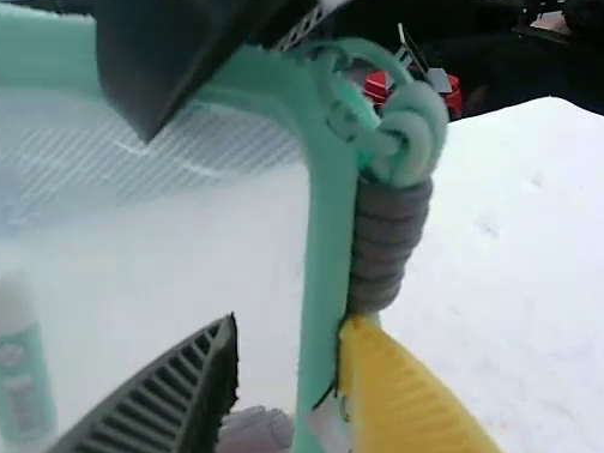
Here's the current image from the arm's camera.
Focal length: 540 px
i need the depth for the spot at pixel [482, 203]
(Unit: m)
Answer:
0.519 meters
Estimate the distance between the camera and the spot at pixel [146, 385]. (Unit: m)
Answer:
0.101 meters
farther from camera: the spot at pixel [580, 434] than the spot at pixel [318, 354]? Write 1 for yes and 0 for no.
Answer:
1
From where this photo was taken, how far away is the spot at pixel [520, 448]? (Unit: m)
Answer:
0.297 meters
